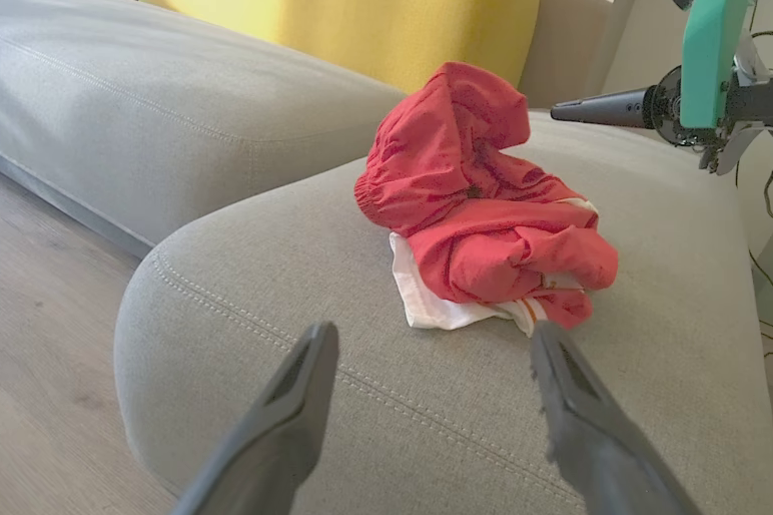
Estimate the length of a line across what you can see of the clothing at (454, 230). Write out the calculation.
Actual size ~ 15.0 cm
Opposite edges: (393, 270), (546, 172)
Apparent size = sqrt((546 - 393)**2 + (270 - 172)**2) = 182 px
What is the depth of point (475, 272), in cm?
33.4
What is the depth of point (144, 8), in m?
1.10
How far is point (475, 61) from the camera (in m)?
1.04
